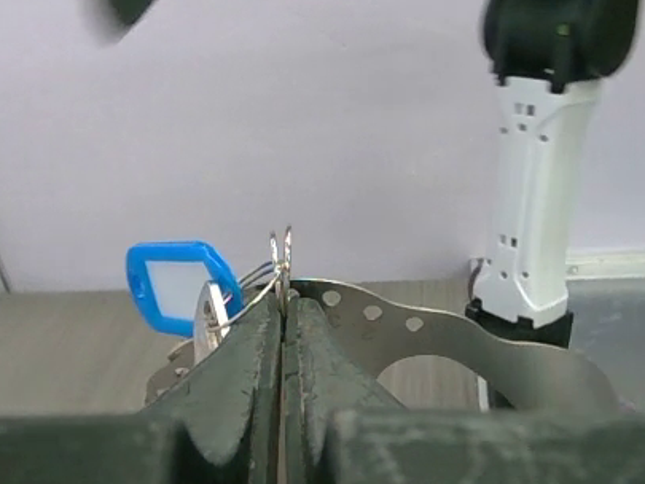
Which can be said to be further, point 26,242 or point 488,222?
point 26,242

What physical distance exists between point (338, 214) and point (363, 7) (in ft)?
0.886

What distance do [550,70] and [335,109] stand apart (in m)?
0.392

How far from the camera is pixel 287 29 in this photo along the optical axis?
31.78 inches

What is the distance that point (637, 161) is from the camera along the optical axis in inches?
32.78

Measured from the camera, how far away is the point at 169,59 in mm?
845

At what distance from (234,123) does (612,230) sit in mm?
496

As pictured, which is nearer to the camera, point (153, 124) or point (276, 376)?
point (276, 376)

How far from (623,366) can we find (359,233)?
0.362 meters

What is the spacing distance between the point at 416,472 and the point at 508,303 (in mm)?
546

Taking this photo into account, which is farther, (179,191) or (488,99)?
(179,191)

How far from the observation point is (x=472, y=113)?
0.828m

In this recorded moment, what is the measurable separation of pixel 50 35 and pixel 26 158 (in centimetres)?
18.7

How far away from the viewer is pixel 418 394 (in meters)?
0.724

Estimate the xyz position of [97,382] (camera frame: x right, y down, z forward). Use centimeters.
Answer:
(-26.9, 16.8, 81.3)

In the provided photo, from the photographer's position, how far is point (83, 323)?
0.930 metres

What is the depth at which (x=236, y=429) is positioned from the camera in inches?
2.97

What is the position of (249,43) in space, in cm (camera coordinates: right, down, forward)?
(-9.0, -24.0, 82.3)

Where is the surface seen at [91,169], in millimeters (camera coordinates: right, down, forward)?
(-322, -101, 940)

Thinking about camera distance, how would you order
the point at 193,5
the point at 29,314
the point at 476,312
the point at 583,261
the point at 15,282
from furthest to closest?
the point at 15,282
the point at 29,314
the point at 583,261
the point at 193,5
the point at 476,312

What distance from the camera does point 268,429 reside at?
8.7cm

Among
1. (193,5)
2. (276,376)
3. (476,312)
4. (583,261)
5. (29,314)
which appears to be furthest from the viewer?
(29,314)

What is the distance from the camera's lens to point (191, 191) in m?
0.936
